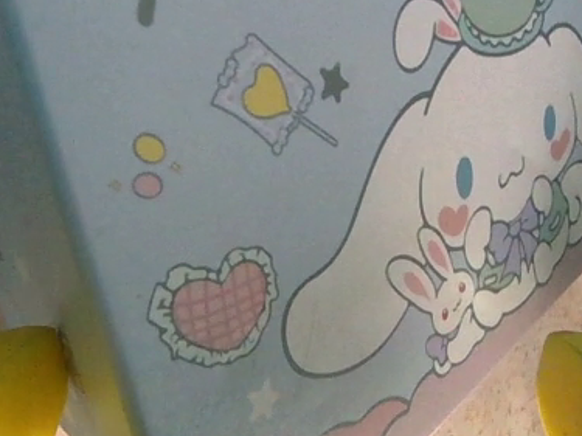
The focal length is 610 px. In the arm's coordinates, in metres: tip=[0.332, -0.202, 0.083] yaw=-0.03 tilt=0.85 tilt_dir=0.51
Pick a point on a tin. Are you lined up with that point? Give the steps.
Tin: at (308, 47)
Going straight down, the gripper lands at: (299, 360)
Error right in the picture ~ -0.003 m
Error up in the picture ~ 0.047 m
Picture right, in the arm's axes = (cos(yaw), sin(yaw)) = (cos(-0.03), sin(-0.03)) = (1.000, -0.030)
Picture up, in the arm's axes = (-sin(yaw), cos(yaw)) = (0.030, 1.000)
Move = error right * picture right + error up * picture up = -0.003 * (1.000, -0.030) + 0.047 * (0.030, 1.000) = (-0.002, 0.047) m
Target = tip + move = (0.332, -0.202) + (-0.002, 0.047) = (0.330, -0.155) m
Distance to move = sqrt((-0.002)**2 + 0.047**2) = 0.047 m
Lined up (within 0.02 m)? 0.047 >= 0.02, so no
